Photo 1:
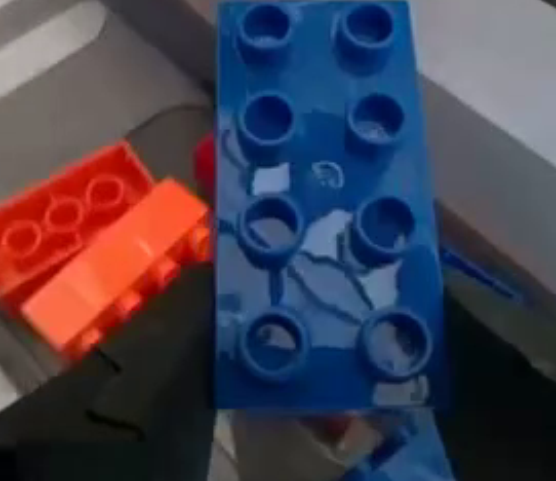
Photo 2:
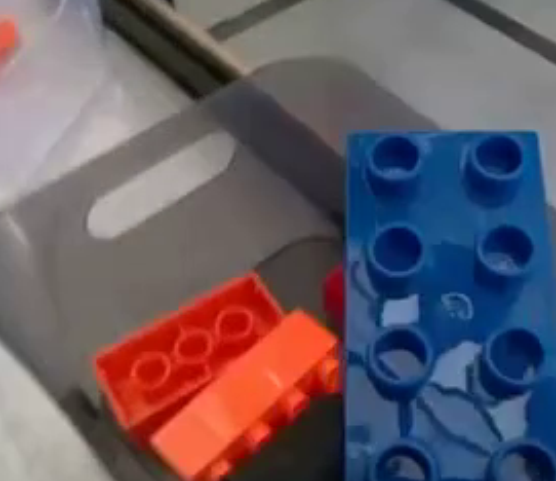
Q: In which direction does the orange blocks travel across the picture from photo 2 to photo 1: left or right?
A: Left.
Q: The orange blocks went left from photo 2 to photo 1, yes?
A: Yes.
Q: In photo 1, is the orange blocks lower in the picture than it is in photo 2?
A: No.
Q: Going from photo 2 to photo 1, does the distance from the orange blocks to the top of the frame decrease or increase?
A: Decrease.
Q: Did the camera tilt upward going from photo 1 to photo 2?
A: Yes.
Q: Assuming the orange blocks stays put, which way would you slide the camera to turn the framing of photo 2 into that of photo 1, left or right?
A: Right.
